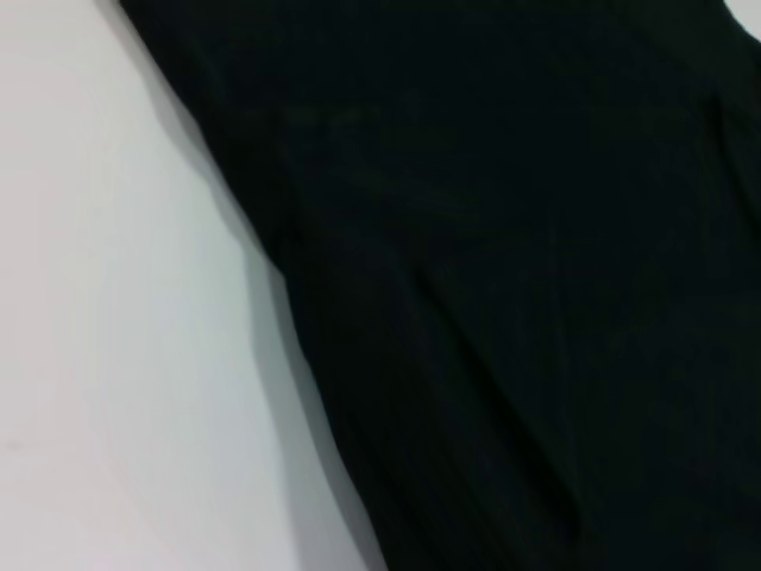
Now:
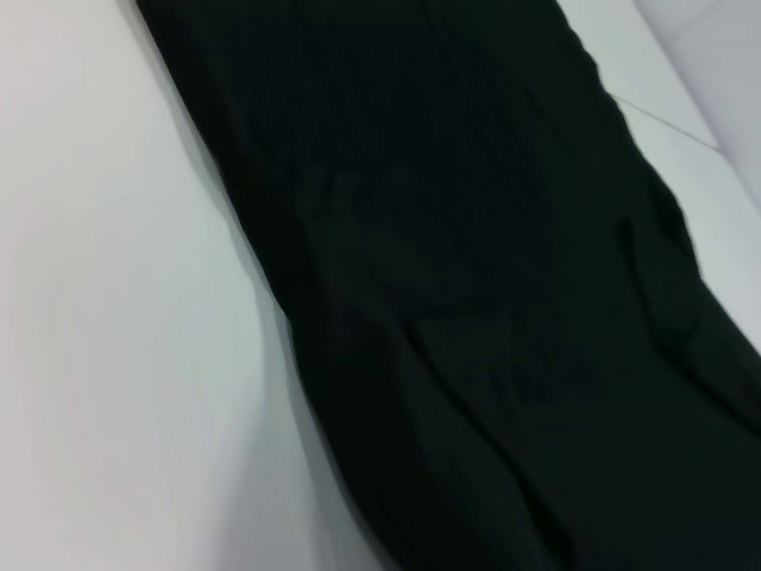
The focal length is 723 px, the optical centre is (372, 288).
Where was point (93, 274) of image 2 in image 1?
[233, 372]
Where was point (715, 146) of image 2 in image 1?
out of view
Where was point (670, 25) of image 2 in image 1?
out of view
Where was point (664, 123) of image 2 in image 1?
out of view
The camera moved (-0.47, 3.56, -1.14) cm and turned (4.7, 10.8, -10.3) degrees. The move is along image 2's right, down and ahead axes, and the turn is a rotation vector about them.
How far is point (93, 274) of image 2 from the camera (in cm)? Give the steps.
Match in image 1: (233, 372)
Lens distortion: small
With the camera's turn undone = (233, 372) rotated by (-4.7, -10.8, 10.3) degrees = (63, 398)
Disparity in y = 398 − 274 = 124 px
Pixels from centre = 398 − 288 = 110 px
Depth = (focal length × move down − pixels from centre × move ahead) / disparity = (723 × 3.56 − 110 × (-1.14)) / 124 = (2573.88 − (-125.4)) / 124 = 2699.28 / 124 = 21.8 cm
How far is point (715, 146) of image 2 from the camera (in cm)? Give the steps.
Match in image 1: out of view, so can't triangulate
Depth by eye ≈ 88.7 cm
